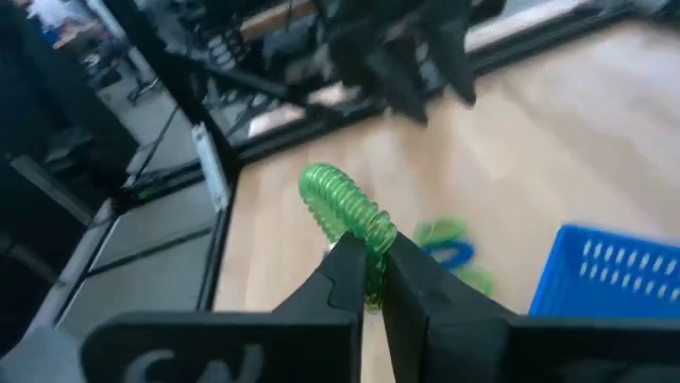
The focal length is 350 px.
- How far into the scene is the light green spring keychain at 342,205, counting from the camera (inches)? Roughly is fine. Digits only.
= 4
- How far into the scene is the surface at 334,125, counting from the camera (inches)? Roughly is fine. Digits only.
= 24
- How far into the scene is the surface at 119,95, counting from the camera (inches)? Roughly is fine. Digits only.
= 161
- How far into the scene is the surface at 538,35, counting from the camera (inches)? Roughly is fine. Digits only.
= 23
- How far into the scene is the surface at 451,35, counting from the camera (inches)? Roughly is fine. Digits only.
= 8
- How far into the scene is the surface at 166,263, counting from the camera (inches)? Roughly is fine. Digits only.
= 79
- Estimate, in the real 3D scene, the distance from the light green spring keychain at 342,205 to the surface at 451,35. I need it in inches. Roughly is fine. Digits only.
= 6
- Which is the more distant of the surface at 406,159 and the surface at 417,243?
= surface at 406,159
